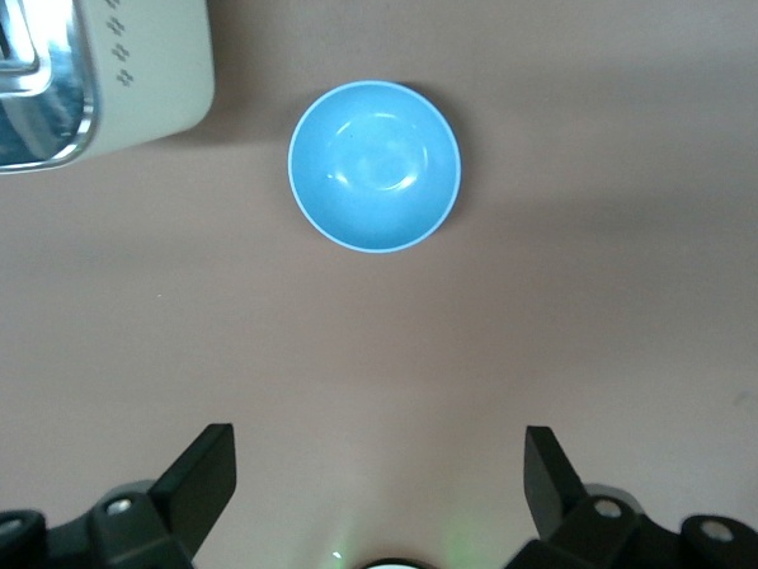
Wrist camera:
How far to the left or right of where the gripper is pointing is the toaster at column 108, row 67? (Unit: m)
0.150 m left
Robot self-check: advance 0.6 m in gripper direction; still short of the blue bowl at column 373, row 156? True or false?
false
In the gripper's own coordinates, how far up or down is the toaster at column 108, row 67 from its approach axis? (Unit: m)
0.161 m up
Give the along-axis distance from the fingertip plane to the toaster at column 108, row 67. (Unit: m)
about 0.109 m
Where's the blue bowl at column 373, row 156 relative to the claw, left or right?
left
